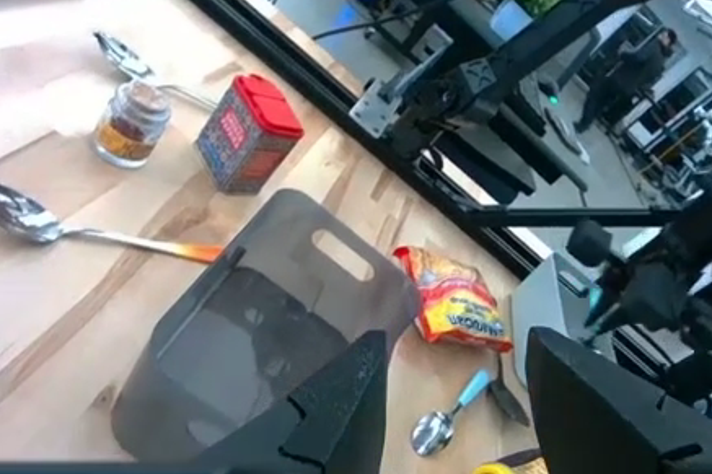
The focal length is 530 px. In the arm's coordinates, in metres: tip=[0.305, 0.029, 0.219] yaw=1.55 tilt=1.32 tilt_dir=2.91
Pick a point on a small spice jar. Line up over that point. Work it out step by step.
Small spice jar: at (134, 121)
Spot straight below the gripper: below the picture
Error right in the picture ≈ -0.116 m
Error up in the picture ≈ 0.283 m
Picture right, in the arm's axes = (cos(yaw), sin(yaw)) = (cos(1.55), sin(1.55)) = (0.021, 1.000)
Picture up, in the arm's axes = (-sin(yaw), cos(yaw)) = (-1.000, 0.021)
Move = error right * picture right + error up * picture up = -0.116 * (0.021, 1.000) + 0.283 * (-1.000, 0.021) = (-0.285, -0.110) m
Target = tip + move = (0.305, 0.029) + (-0.285, -0.110) = (0.020, -0.081) m
Distance to move = sqrt((-0.285)^2 + (-0.110)^2) = 0.305 m
Lined up already (within 0.02 m)? 0.305 >= 0.02, so no
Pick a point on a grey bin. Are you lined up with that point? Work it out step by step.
Grey bin: at (271, 315)
Spot straight below the gripper: below the picture
Error right in the picture ≈ 0.038 m
Error up in the picture ≈ 0.215 m
Picture right, in the arm's axes = (cos(yaw), sin(yaw)) = (cos(1.55), sin(1.55)) = (0.021, 1.000)
Picture up, in the arm's axes = (-sin(yaw), cos(yaw)) = (-1.000, 0.021)
Move = error right * picture right + error up * picture up = 0.038 * (0.021, 1.000) + 0.215 * (-1.000, 0.021) = (-0.214, 0.043) m
Target = tip + move = (0.305, 0.029) + (-0.214, 0.043) = (0.091, 0.072) m
Distance to move = sqrt((-0.214)^2 + 0.043^2) = 0.218 m
Lined up (within 0.02 m)? 0.218 >= 0.02, so no
